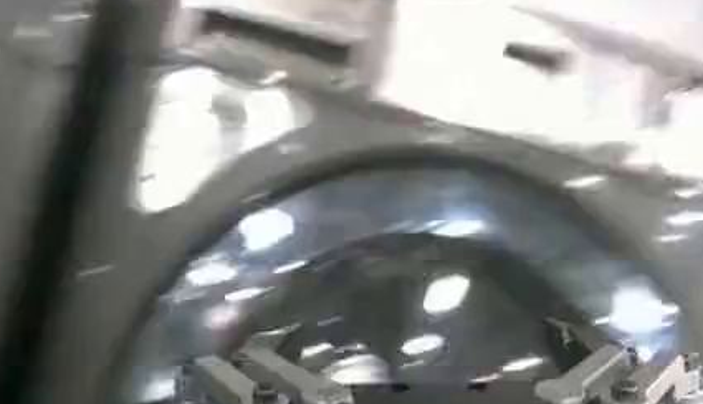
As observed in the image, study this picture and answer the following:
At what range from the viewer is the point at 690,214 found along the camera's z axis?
1.718 ft

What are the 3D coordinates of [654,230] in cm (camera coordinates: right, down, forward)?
(30.0, 2.9, 51.5)

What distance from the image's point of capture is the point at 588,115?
0.512 meters

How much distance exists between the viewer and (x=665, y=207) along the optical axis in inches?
20.38

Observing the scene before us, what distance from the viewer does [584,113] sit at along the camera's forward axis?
0.512m

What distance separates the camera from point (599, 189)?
50.9cm

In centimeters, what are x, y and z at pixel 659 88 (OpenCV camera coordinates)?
(30.7, -11.3, 51.7)

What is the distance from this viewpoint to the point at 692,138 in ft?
1.705

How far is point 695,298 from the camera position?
20.39 inches

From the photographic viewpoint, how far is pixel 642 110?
0.516 m

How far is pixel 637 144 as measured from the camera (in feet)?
1.687
